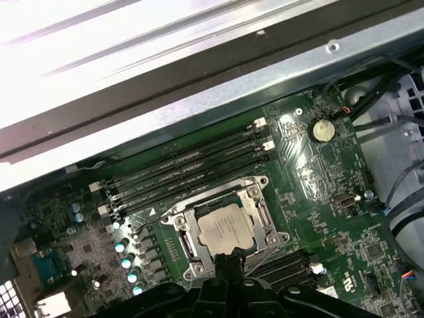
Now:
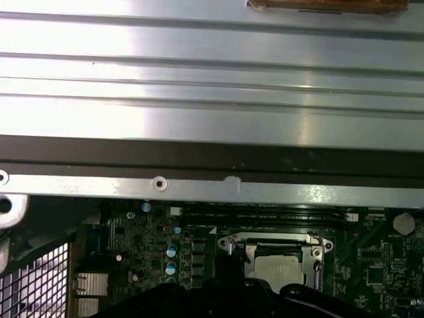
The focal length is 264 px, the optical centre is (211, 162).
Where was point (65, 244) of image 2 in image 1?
[8, 282]
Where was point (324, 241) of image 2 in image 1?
[258, 178]
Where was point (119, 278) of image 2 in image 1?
[87, 290]
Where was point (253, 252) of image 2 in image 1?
[193, 215]
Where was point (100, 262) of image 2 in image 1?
[59, 283]
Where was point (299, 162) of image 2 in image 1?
moved
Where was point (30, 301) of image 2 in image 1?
out of view
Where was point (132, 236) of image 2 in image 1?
[82, 248]
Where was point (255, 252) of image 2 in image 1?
[195, 215]
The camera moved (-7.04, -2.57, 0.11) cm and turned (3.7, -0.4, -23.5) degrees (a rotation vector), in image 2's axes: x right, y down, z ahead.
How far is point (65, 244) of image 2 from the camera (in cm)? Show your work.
Match in image 1: (8, 282)
Lens distortion: small
Corrected for the turn = (8, 282) rotated by (-3.7, 0.4, 23.5) degrees = (-28, 209)
Shift in x = -28 − 65 = -93 px
Pixels from centre = -28 − 211 = -239 px
Depth = (focal length × move right − pixels from centre × move ahead) ÷ shift = (264 × (-7.04) − (-239) × 0.11) ÷ (-93) = (-1858.56 − (-26.29)) ÷ (-93) = -1832.27 ÷ (-93) = 19.7 cm
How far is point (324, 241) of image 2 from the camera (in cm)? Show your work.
Match in image 1: (258, 178)
Lens distortion: small
Corrected for the turn = (258, 178) rotated by (-3.7, 0.4, 23.5) degrees = (246, 213)
Shift in x = 246 − 324 = -78 px
Pixels from centre = 246 − 211 = 35 px
Depth = (focal length × move right − pixels from centre × move ahead) ÷ shift = (264 × (-7.04) − 35 × 0.11) ÷ (-78) = (-1858.56 − 3.85) ÷ (-78) = -1862.41 ÷ (-78) = 23.9 cm
